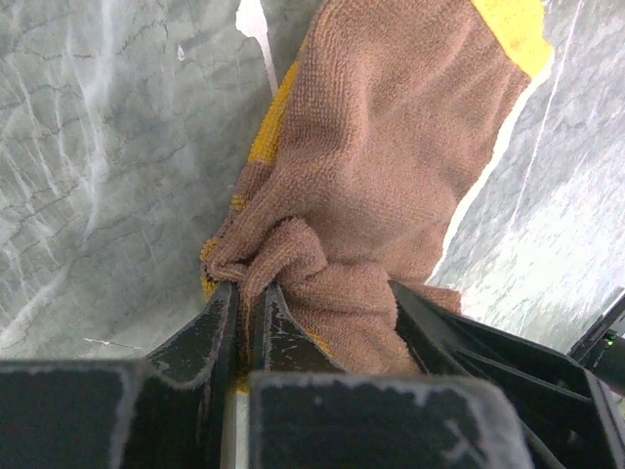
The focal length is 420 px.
the depth at the point at (276,284)? Use millimeters.
Answer:
Approximately 135 mm.
How much distance separates the camera from the point at (5,217)? Use millimeters.
Answer:
Approximately 101 mm.
71 mm — is the point at (209,269) closer than that to the camera? Yes or no?
Answer:
No.
So how far away from us is the point at (292,128) in this picture? Use millimeters.
Answer:
Approximately 132 mm.
How far is the point at (58,64) from me, looking through this camera? Use millimeters.
Answer:
Approximately 98 mm.
Give me the range from the camera to the point at (494,146). Use millimeters.
Answer:
Approximately 204 mm.
